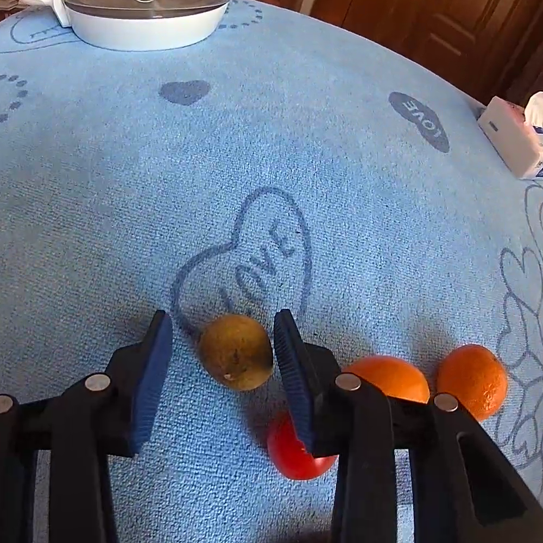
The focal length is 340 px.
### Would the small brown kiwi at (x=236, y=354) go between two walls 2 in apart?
yes

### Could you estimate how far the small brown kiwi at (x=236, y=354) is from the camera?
4.2 in

